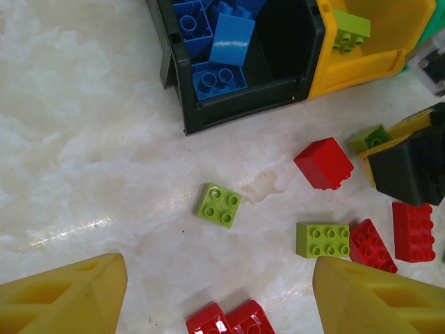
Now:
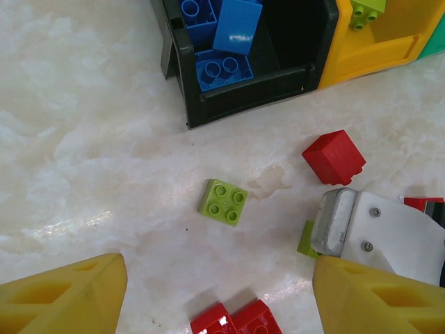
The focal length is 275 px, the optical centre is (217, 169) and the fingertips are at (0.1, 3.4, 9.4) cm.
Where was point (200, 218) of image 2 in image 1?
[196, 220]
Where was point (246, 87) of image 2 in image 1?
[240, 96]
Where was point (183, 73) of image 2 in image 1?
[180, 83]
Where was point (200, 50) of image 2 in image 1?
[197, 62]
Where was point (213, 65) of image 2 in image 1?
[210, 75]
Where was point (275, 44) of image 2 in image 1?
[268, 56]
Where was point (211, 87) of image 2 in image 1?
[207, 96]
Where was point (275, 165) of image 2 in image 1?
[268, 170]
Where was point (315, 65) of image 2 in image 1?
[305, 77]
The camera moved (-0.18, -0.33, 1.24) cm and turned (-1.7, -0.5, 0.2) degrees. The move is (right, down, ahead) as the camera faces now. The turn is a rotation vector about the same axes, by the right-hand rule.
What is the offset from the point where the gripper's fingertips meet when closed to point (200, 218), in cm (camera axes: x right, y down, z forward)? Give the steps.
In image 1: (196, 220)
Lens distortion: small
With the camera's turn undone = (196, 220) rotated by (1.7, 0.5, -0.2) degrees = (199, 212)
Parallax in y = 212 - 218 = -6 px, too small to triangulate
Depth by eye ≈ 24.0 cm
Right of the camera = (x - centre x) × depth / focal length = (200 - 217) × 24.0 / 275 = -1.5 cm
Down from the camera = (y - centre y) × depth / focal length = (218 - 169) × 24.0 / 275 = 4.3 cm
Offset = (right, down, depth) - fingertips = (-1.5, 4.3, 24.0) - (0.1, 3.4, 9.4) = (-1.6, 0.9, 14.6) cm
Would closing now pinch that exact spot? no
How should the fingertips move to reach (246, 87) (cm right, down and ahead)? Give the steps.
In image 1: (240, 96)
Lens distortion: small
With the camera's turn undone = (240, 96) rotated by (1.7, 0.5, -0.2) degrees = (242, 87)
Parallax in x = 242 - 246 = -4 px, too small to triangulate
Depth by eye ≈ 21.0 cm
Right of the camera = (x - centre x) × depth / focal length = (246 - 217) × 21.0 / 275 = 2.2 cm
Down from the camera = (y - centre y) × depth / focal length = (87 - 169) × 21.0 / 275 = -6.3 cm
Offset = (right, down, depth) - fingertips = (2.2, -6.3, 21.0) - (0.1, 3.4, 9.4) = (2.1, -9.7, 11.6) cm
Would closing now pinch that exact spot? no
